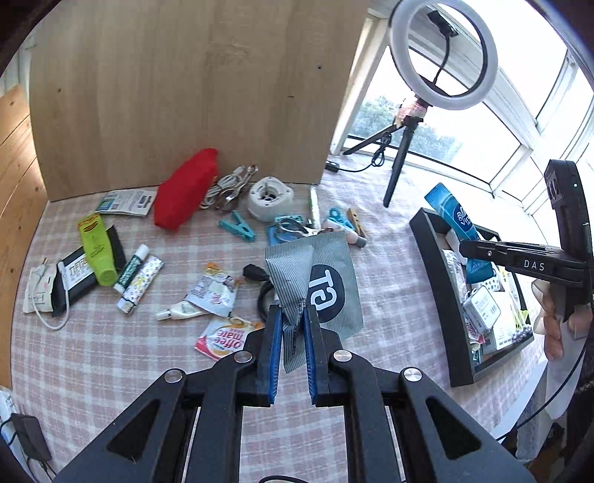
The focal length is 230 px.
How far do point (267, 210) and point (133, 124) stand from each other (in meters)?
0.243

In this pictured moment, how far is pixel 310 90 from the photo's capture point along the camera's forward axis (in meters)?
0.268

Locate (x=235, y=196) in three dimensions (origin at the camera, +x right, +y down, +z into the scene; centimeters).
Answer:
(-8.2, -8.0, 31.0)

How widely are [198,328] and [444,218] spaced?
0.961 ft

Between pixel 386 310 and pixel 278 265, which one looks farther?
pixel 386 310

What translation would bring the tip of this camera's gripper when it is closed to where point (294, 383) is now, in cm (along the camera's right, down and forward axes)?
(0.1, 10.8, 8.9)

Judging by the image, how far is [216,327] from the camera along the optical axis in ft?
0.753

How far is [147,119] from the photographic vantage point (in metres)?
0.233

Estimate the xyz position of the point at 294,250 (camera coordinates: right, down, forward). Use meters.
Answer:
(0.001, -0.001, 0.140)

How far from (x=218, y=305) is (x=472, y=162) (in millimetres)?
955

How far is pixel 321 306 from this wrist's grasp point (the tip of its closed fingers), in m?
0.020

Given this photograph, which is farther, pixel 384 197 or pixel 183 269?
pixel 384 197

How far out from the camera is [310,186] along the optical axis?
389 millimetres

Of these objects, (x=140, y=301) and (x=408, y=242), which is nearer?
(x=140, y=301)

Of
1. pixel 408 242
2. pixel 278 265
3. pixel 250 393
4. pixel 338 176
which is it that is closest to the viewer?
pixel 250 393

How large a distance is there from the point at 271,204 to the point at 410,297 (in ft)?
0.814

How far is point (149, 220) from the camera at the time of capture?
11.04 inches

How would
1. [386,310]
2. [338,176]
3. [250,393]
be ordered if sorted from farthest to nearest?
[338,176], [386,310], [250,393]

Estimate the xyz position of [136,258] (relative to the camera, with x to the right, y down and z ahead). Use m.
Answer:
(-0.194, 0.007, 0.233)

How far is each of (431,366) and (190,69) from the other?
532mm

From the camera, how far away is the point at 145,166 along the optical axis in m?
0.283

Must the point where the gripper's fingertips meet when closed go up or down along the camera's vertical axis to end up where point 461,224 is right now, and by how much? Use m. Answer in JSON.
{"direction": "up", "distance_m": 0.065}

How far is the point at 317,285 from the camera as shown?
141 millimetres

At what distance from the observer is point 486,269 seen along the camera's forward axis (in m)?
0.173

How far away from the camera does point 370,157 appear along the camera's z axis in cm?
51.7

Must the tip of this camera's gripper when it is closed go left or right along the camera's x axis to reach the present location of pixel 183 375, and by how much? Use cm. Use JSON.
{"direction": "left", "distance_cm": 3.7}

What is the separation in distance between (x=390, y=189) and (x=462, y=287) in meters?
0.230
